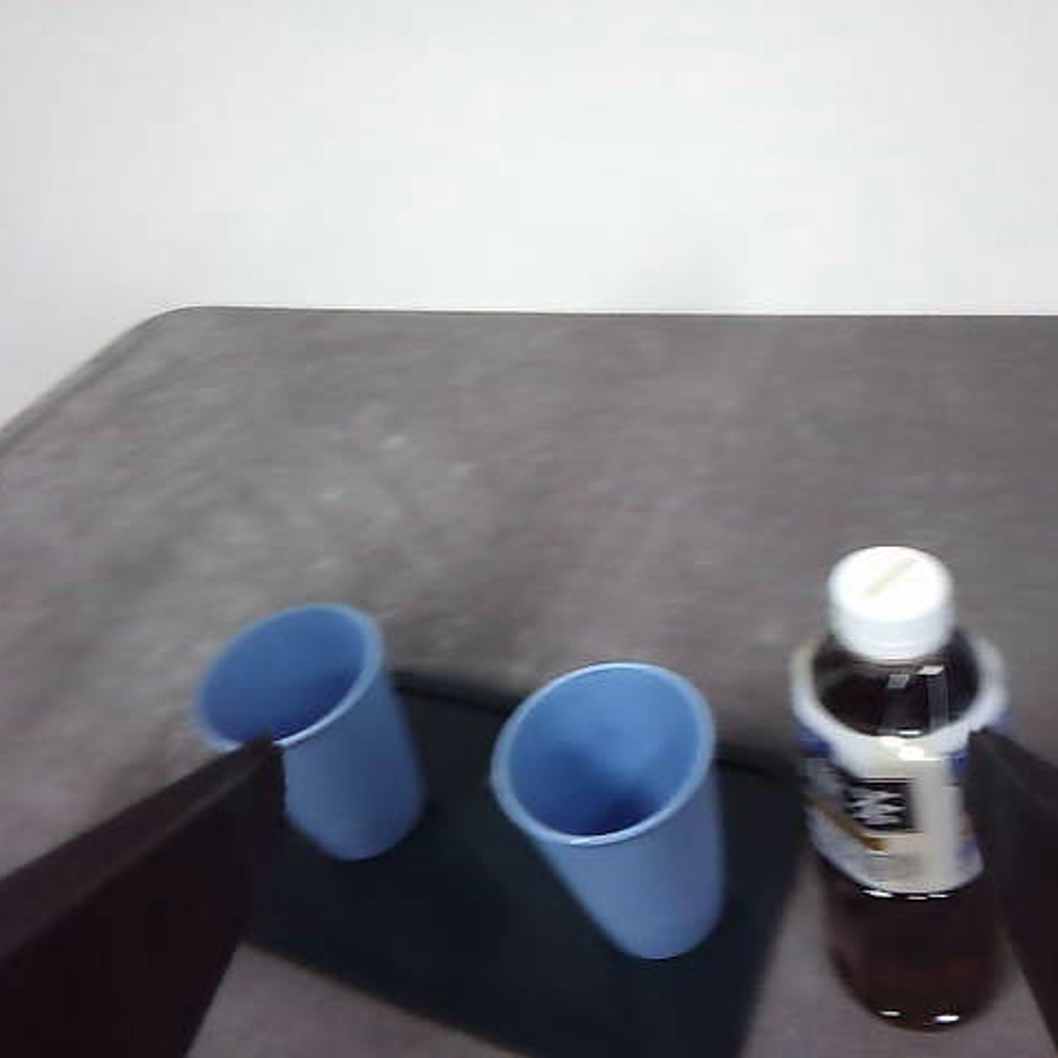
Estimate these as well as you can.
Of left or right, which half of the picture contains the bottle at (893, 688)?

right

Someone told to hand over the right one of the blue cup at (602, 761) and the bottle at (893, 688), as seen in this photo, gives the blue cup. Was that wrong?

yes

Does the bottle at (893, 688) fail to be farther from the camera than the blue cup?

yes

Should the photographer's focus distance for the blue cup be set nearer or farther compared with that for the bottle at (893, 688)?

farther

